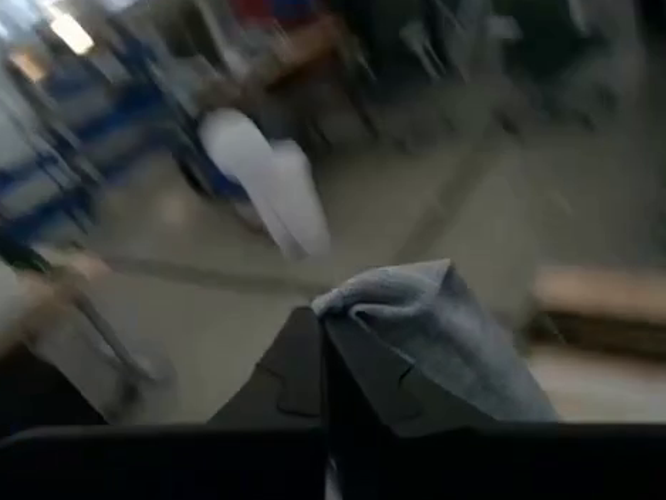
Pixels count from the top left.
[INFO] point column 135, row 368 distance to camera: 2.39 meters
[INFO] viewer distance to point column 110, row 141: 4.26 meters
[INFO] distance point column 3, row 216 to point column 649, row 262: 4.65 meters
[INFO] deeper of point column 215, row 210 and point column 442, row 164: Point column 215, row 210
[INFO] depth reading for point column 3, row 216: 3.85 meters
[INFO] estimated depth of point column 649, row 262: 1.95 meters
